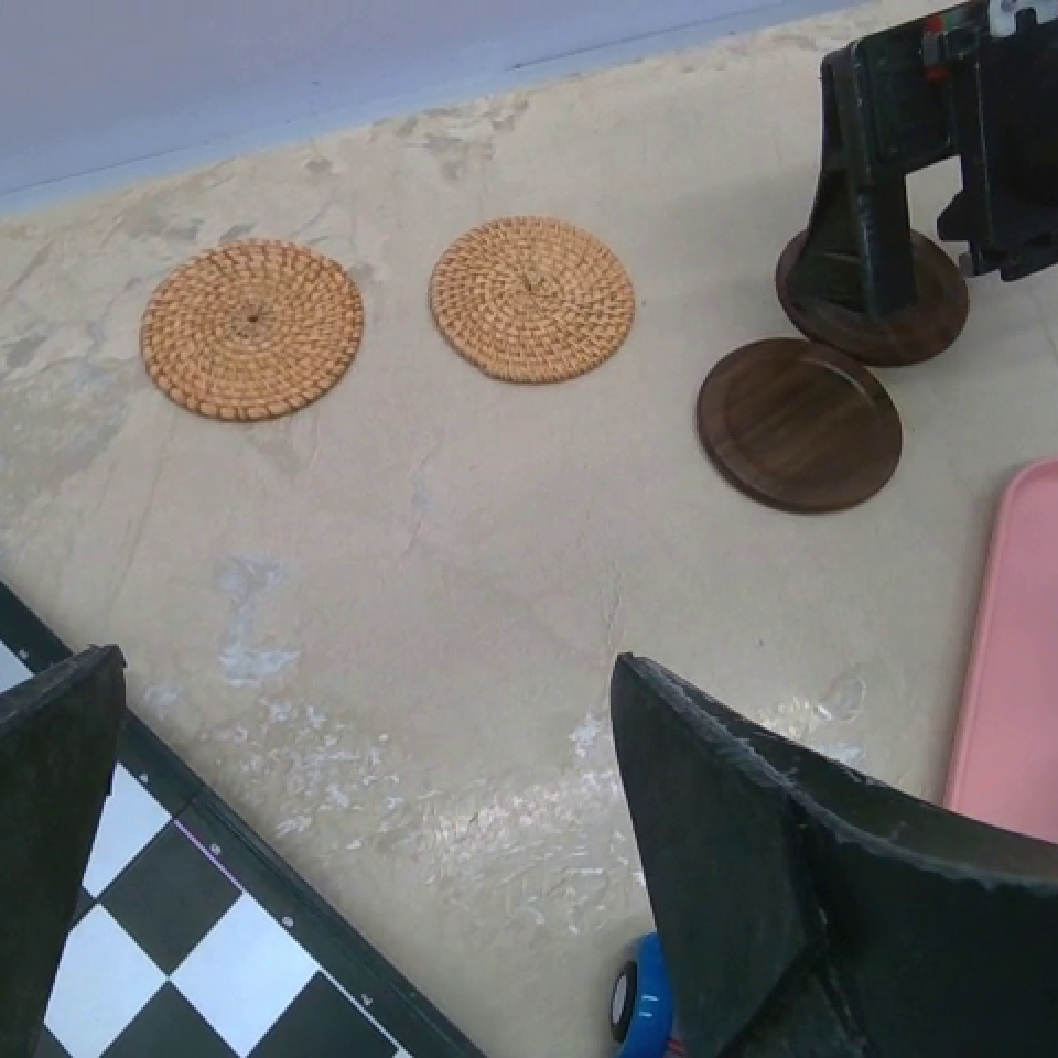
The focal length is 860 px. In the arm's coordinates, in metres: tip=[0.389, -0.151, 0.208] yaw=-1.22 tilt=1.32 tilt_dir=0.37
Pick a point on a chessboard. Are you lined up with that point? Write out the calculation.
Chessboard: pixel (206, 953)
Spot straight below the gripper: (411, 840)
Offset right in the image ≈ -0.067 m
Offset up in the image ≈ -0.038 m
Image right, in the arm's axes = (cos(yaw), sin(yaw)) = (cos(-1.22), sin(-1.22)) = (0.344, -0.939)
Image up, in the arm's axes = (-sin(yaw), cos(yaw)) = (0.939, 0.344)
Move = offset right × image right + offset up × image up = -0.067 × (0.344, -0.939) + (-0.038) × (0.939, 0.344) = (-0.059, 0.050) m
Target = tip + move = (0.389, -0.151) + (-0.059, 0.050) = (0.330, -0.101) m
Length of the move = √((-0.059)² + 0.050²) = 0.077 m
Lined up (within 0.02 m)? 0.077 ≥ 0.02, so no
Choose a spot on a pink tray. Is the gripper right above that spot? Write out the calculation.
Pink tray: pixel (1028, 759)
Spot straight below the gripper: (411, 840)
Offset right in the image ≈ 0.234 m
Offset up in the image ≈ 0.027 m
Image right, in the arm's axes = (cos(yaw), sin(yaw)) = (cos(-1.22), sin(-1.22)) = (0.344, -0.939)
Image up, in the arm's axes = (-sin(yaw), cos(yaw)) = (0.939, 0.344)
Move = offset right × image right + offset up × image up = 0.234 × (0.344, -0.939) + 0.027 × (0.939, 0.344) = (0.106, -0.210) m
Target = tip + move = (0.389, -0.151) + (0.106, -0.210) = (0.495, -0.361) m
Length of the move = √(0.106² + (-0.210)²) = 0.235 m
Lined up (within 0.02 m)? 0.235 ≥ 0.02, so no
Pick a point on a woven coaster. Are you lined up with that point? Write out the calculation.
Woven coaster: pixel (254, 329)
Spot straight below the gripper: (411, 840)
Offset right in the image ≈ -0.076 m
Offset up in the image ≈ 0.232 m
Image right, in the arm's axes = (cos(yaw), sin(yaw)) = (cos(-1.22), sin(-1.22)) = (0.344, -0.939)
Image up, in the arm's axes = (-sin(yaw), cos(yaw)) = (0.939, 0.344)
Move = offset right × image right + offset up × image up = -0.076 × (0.344, -0.939) + 0.232 × (0.939, 0.344) = (0.192, 0.151) m
Target = tip + move = (0.389, -0.151) + (0.192, 0.151) = (0.581, 0.000) m
Length of the move = √(0.192² + 0.151²) = 0.244 m
Lined up (within 0.02 m)? 0.244 ≥ 0.02, so no
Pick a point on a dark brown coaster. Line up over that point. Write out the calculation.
Dark brown coaster: pixel (799, 424)
Spot straight below the gripper: (411, 840)
Offset right in the image ≈ 0.172 m
Offset up in the image ≈ 0.174 m
Image right, in the arm's axes = (cos(yaw), sin(yaw)) = (cos(-1.22), sin(-1.22)) = (0.344, -0.939)
Image up, in the arm's axes = (-sin(yaw), cos(yaw)) = (0.939, 0.344)
Move = offset right × image right + offset up × image up = 0.172 × (0.344, -0.939) + 0.174 × (0.939, 0.344) = (0.223, -0.102) m
Target = tip + move = (0.389, -0.151) + (0.223, -0.102) = (0.612, -0.253) m
Length of the move = √(0.223² + (-0.102)²) = 0.245 m
Lined up to begin with (within 0.02 m)? 0.245 ≥ 0.02, so no
